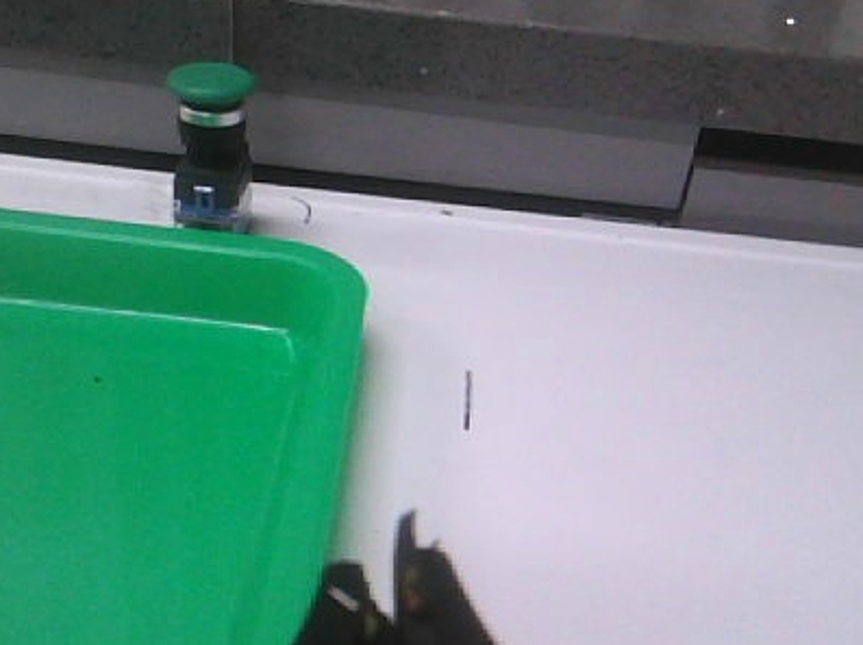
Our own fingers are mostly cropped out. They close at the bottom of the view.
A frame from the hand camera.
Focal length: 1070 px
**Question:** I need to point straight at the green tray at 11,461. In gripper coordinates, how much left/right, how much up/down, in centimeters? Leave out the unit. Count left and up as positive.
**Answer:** 12.1, -8.6

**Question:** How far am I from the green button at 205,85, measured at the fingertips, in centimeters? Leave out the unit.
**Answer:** 36.7

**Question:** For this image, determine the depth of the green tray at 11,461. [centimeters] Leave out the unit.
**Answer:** 34.9

